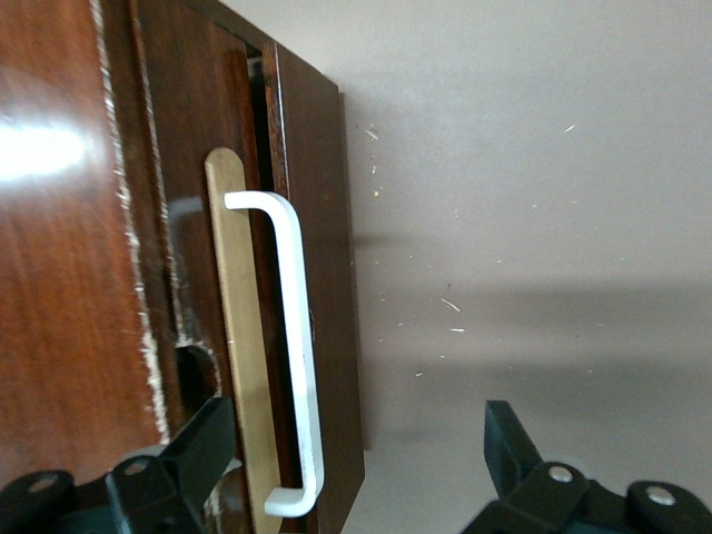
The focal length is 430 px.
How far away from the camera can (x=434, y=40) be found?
0.990ft

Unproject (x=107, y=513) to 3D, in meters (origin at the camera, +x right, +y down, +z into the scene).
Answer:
(-0.061, 0.059, 0.104)

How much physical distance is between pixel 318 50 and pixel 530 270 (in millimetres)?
229

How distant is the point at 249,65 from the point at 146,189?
0.312 feet

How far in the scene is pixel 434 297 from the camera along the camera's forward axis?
336 mm

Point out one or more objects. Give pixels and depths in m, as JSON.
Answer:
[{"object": "handle", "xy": [290, 344], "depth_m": 0.201}]

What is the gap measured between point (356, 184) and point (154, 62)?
19.7 centimetres

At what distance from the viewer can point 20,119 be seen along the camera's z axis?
0.157 metres

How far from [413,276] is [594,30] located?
0.663ft

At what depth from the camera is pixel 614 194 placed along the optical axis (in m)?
0.288

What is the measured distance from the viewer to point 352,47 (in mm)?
319

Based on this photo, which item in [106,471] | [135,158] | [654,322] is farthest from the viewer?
[654,322]

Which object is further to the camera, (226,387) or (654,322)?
(654,322)

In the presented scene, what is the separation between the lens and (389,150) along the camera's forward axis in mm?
324

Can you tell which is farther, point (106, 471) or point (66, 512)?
point (106, 471)

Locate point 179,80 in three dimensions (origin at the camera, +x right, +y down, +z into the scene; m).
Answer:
(-0.069, -0.073, 0.164)

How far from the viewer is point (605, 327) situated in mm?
305

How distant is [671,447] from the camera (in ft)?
1.010
